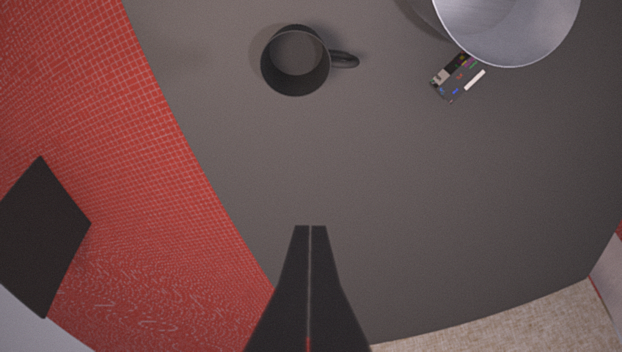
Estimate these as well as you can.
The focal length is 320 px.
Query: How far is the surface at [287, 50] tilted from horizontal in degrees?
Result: 0
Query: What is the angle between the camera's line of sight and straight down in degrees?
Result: 38
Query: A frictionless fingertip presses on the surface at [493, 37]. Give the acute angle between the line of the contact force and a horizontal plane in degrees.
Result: 4
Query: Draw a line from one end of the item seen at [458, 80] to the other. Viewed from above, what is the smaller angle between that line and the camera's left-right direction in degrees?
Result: 51
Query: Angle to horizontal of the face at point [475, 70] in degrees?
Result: 0
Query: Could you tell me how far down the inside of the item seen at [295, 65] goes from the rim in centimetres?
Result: 6.4
